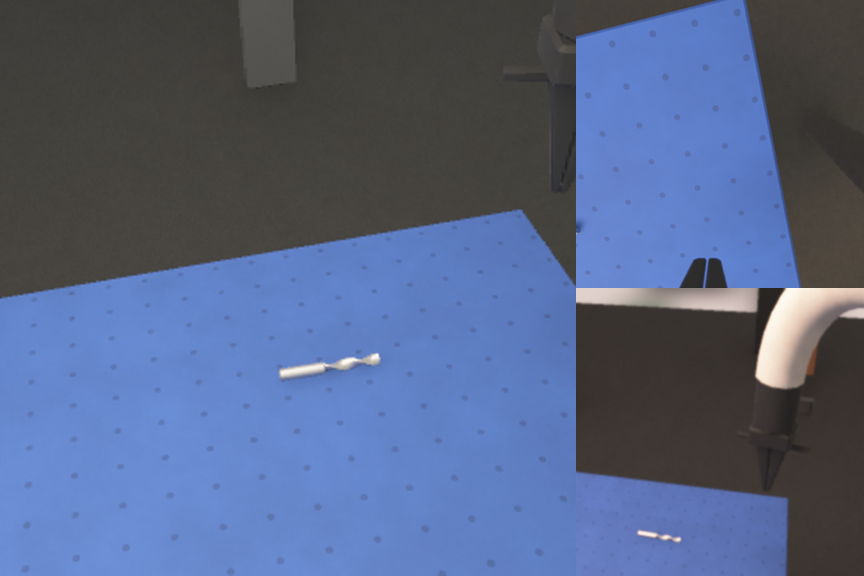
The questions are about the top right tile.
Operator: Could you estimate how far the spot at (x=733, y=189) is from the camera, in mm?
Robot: 241
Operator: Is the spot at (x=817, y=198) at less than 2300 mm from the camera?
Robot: Yes
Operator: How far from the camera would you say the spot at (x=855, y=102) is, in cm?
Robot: 84.2
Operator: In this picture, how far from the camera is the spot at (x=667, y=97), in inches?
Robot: 8.7
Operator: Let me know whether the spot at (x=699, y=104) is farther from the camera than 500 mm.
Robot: No
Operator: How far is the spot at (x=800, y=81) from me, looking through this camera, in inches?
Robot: 32.9
